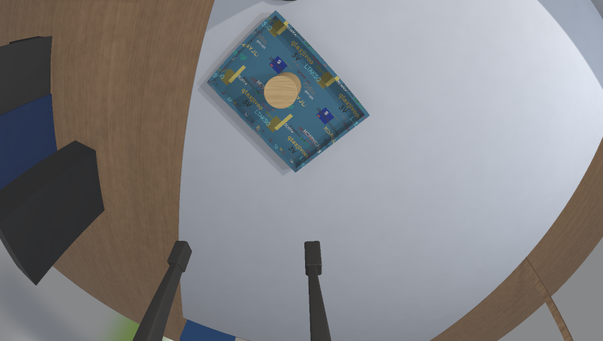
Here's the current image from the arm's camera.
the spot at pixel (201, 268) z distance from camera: 28 in
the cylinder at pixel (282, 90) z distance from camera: 15 in
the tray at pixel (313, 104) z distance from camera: 18 in
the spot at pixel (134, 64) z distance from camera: 46 in
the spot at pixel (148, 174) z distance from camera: 60 in
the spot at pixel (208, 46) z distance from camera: 16 in
